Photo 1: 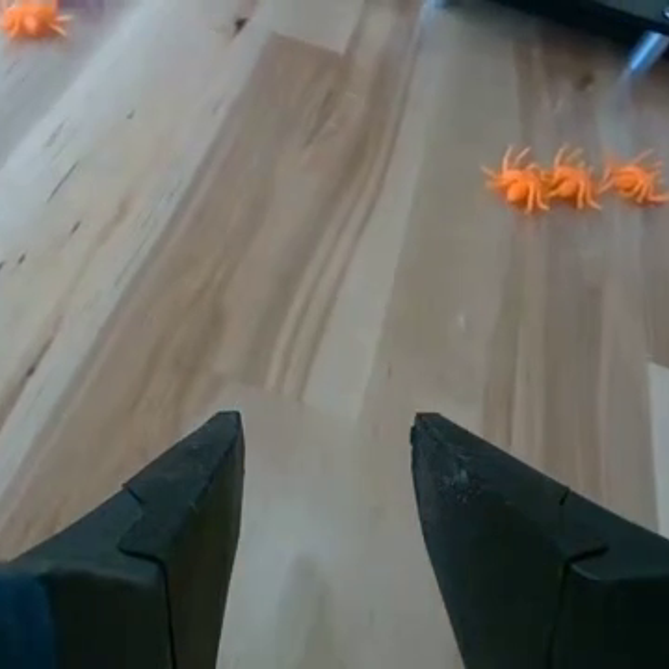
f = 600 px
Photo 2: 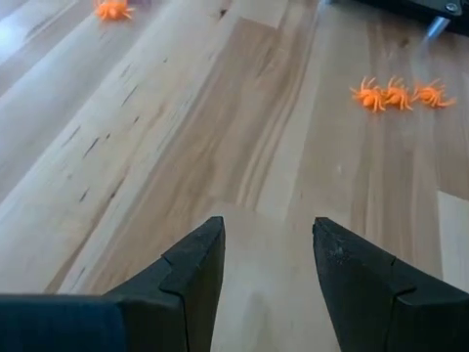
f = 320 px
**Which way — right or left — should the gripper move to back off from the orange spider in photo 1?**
Left.

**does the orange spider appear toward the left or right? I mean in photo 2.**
Right.

